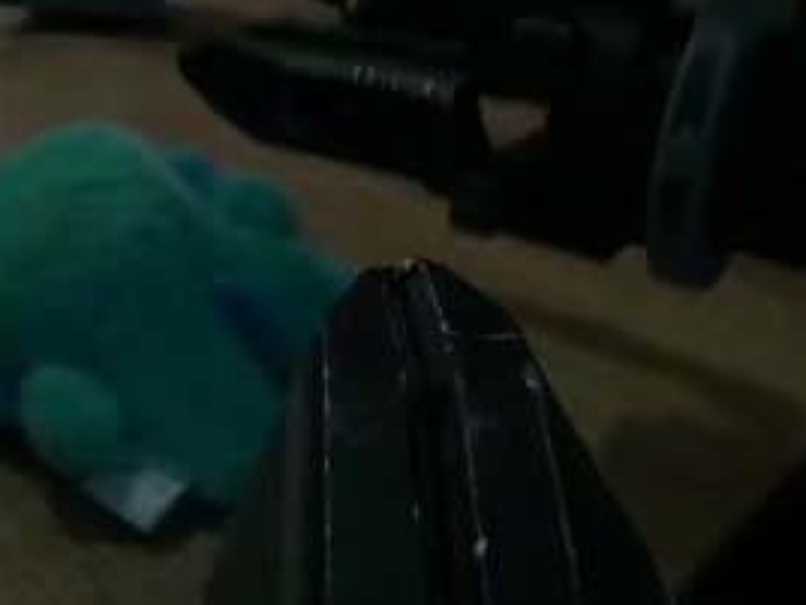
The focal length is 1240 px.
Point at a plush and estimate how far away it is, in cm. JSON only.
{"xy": [115, 296], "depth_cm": 28.1}
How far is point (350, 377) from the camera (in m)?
0.088
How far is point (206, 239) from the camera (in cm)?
28.9
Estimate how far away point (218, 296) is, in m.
0.288
